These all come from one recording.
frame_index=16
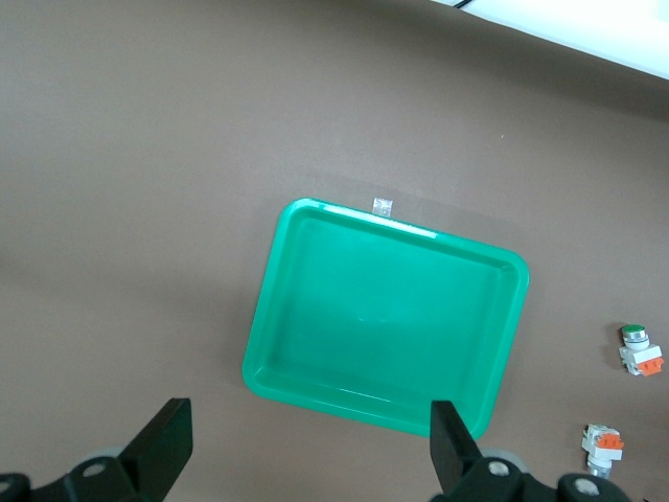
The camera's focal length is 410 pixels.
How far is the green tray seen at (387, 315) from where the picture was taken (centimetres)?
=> 55
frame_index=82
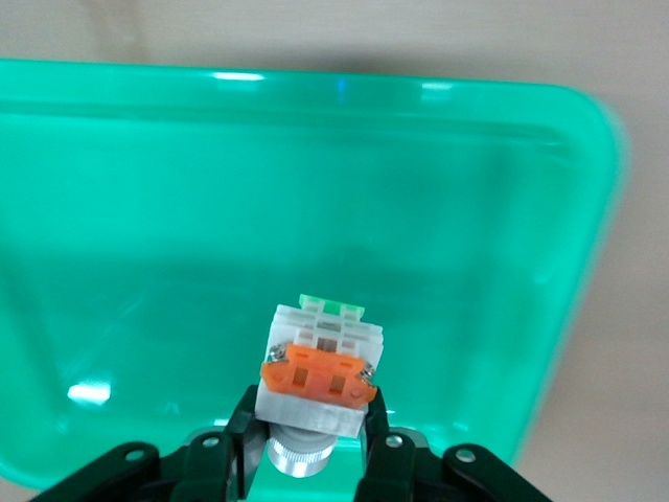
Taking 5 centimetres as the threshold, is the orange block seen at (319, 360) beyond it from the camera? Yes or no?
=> Yes.
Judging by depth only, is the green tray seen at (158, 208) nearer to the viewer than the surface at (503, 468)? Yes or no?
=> No.
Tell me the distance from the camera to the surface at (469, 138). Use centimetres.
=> 18
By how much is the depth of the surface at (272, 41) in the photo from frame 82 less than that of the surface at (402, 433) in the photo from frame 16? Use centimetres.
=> 39
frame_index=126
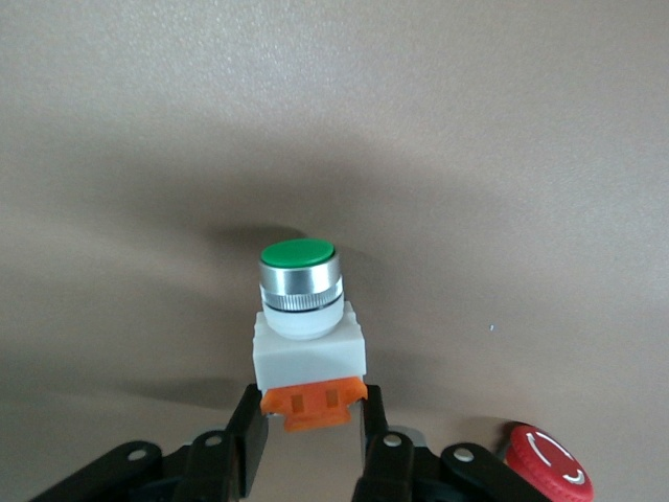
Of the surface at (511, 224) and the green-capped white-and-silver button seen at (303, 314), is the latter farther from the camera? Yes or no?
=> No.
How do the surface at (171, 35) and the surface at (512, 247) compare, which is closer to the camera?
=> surface at (171, 35)
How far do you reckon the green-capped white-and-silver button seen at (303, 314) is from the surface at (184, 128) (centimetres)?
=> 7
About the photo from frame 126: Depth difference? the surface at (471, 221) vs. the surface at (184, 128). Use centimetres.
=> 3
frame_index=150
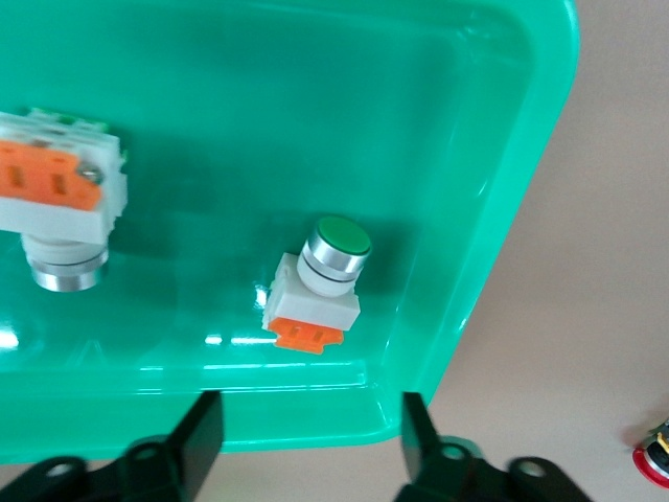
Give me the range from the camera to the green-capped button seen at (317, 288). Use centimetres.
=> 18
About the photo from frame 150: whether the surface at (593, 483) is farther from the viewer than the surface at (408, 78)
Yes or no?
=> Yes.
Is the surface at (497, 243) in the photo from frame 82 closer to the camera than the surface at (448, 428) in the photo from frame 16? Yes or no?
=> No.
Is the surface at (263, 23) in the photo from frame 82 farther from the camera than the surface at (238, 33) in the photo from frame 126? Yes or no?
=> Yes.
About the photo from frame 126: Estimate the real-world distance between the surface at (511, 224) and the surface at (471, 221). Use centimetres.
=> 2
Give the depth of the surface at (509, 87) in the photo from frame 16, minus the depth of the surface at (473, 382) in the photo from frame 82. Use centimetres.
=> 29
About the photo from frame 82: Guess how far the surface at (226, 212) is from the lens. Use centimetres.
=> 21
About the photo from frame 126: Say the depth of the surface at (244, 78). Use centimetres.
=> 13
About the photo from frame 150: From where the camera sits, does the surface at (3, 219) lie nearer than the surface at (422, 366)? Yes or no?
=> Yes.
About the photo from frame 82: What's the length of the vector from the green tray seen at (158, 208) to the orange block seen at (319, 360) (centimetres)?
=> 13
